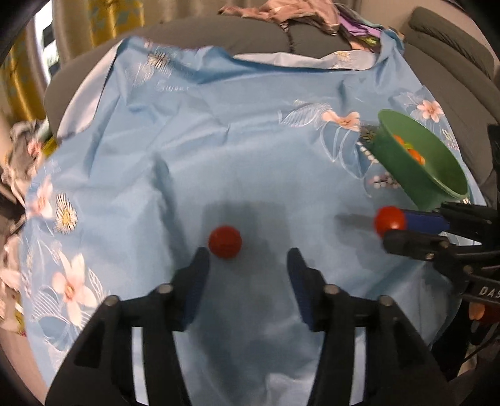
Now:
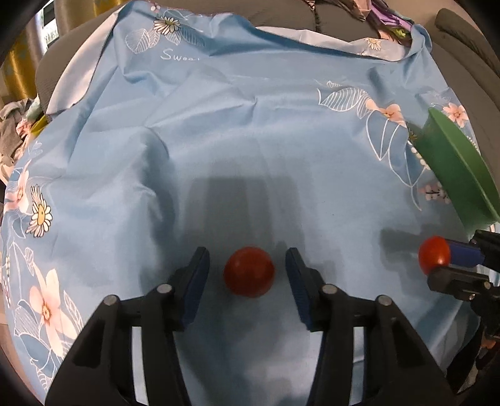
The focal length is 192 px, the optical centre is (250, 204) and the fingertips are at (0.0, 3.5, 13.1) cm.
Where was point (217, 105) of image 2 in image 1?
[202, 132]
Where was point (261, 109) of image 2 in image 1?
[233, 133]
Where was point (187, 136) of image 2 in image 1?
[181, 157]
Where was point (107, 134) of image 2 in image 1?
[118, 156]
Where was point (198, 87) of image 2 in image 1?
[188, 119]
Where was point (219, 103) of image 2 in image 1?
[204, 130]
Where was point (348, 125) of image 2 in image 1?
[306, 136]
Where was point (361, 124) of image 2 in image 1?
[316, 134]
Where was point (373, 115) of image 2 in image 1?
[327, 125]
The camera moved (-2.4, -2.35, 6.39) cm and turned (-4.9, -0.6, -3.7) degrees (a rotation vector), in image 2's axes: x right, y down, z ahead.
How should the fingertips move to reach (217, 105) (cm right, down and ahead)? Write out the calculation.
Match in image 1: (202, 132)
Lens distortion: too large to triangulate
Depth by eye: about 16.3 cm
Right of the camera: about -3.1 cm
Down from the camera: about -9.4 cm
From the fingertips = (right, down, depth) - fingertips = (-3.1, -9.4, 16.3) - (0.0, 3.5, 13.1) = (-3.1, -12.9, 3.2) cm
If I closed now, would that point be between the fingertips? no
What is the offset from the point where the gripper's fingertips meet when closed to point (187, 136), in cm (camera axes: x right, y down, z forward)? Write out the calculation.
Match in image 1: (181, 157)
Lens distortion: small
Corrected for the turn = (181, 157) rotated by (4.9, 0.6, 3.7) degrees = (185, 135)
Parallax in x = 185 - 187 = -2 px, too small to triangulate
Depth by eye: about 16.4 cm
Right of the camera: about -5.9 cm
Down from the camera: about -6.3 cm
From the fingertips = (right, down, depth) - fingertips = (-5.9, -6.3, 16.4) - (0.0, 3.5, 13.1) = (-5.9, -9.8, 3.3) cm
If I closed now, would that point be between the fingertips? no
